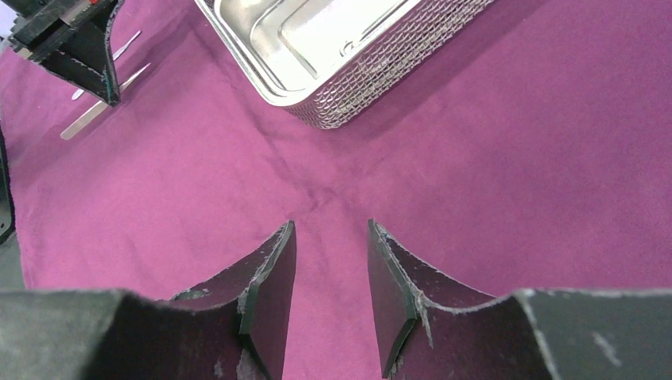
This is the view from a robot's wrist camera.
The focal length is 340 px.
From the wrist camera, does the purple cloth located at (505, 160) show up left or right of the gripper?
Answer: Right
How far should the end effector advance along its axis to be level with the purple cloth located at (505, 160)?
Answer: 0.08 m
